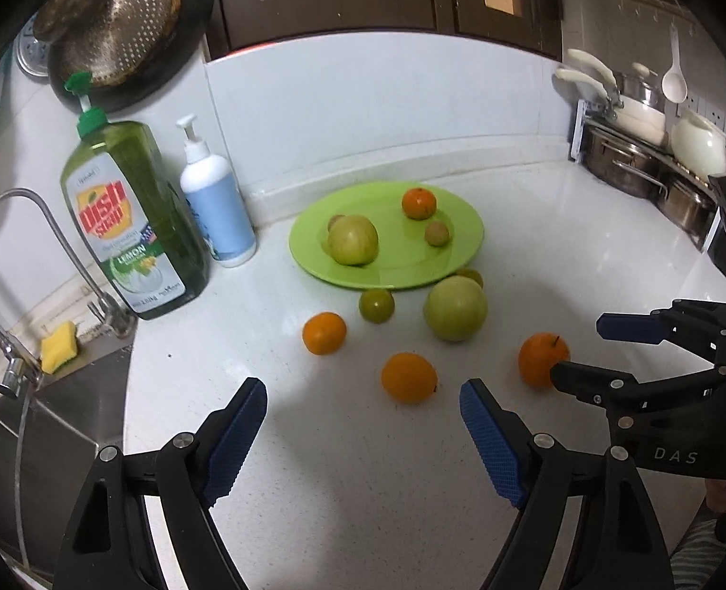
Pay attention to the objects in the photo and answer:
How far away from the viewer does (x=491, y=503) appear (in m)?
0.131

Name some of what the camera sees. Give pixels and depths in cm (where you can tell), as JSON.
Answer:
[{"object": "white pump bottle", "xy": [216, 209], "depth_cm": 27.3}, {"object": "sink", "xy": [57, 409]}, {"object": "green plate", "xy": [461, 247], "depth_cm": 28.4}, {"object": "green apple", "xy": [353, 240], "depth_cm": 26.6}, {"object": "green dish soap bottle", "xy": [128, 218], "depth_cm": 20.2}, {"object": "rack", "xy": [654, 150]}]

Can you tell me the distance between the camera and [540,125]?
45.9 centimetres

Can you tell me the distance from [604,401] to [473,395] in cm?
7.4

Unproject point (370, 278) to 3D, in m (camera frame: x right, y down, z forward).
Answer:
(0.007, -0.015, 0.261)

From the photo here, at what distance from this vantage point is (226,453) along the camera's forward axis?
0.072m

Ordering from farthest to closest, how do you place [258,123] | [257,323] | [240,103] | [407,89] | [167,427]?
[407,89] → [258,123] → [240,103] → [257,323] → [167,427]

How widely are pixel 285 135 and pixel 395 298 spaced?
0.260 m

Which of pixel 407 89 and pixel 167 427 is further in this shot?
pixel 407 89

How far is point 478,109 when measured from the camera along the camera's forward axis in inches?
15.75

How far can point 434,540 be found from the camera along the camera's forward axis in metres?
0.121

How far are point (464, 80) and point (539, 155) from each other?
0.840ft

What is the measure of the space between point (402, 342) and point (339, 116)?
310mm

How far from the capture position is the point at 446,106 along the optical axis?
382mm

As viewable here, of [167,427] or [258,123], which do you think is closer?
[167,427]

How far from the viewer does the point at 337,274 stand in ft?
0.879

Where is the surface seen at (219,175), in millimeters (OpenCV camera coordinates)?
(-147, -125, 257)

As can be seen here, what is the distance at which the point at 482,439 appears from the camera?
0.086m
